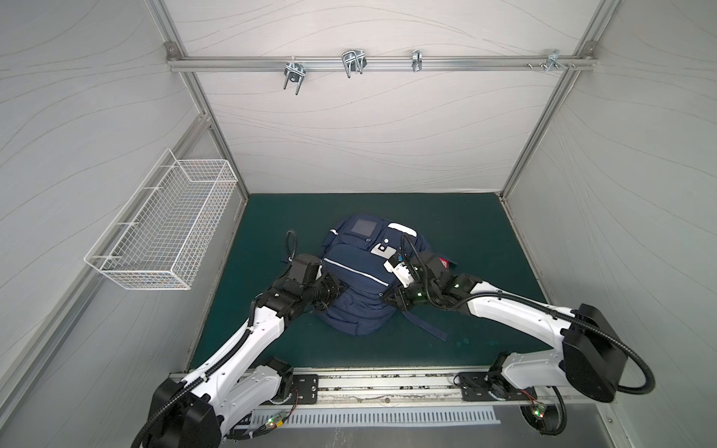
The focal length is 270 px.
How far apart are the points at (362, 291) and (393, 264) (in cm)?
13.7
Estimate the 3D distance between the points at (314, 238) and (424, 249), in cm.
41.3
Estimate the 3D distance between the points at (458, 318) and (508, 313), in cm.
39.4
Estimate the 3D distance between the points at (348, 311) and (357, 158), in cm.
61.3
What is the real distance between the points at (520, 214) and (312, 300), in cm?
101.4
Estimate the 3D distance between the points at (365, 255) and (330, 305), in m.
0.250
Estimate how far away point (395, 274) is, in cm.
74.4
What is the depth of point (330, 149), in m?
1.088
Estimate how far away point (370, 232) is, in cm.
101.5
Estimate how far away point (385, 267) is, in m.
0.766
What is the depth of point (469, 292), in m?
0.584
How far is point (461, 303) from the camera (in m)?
0.583
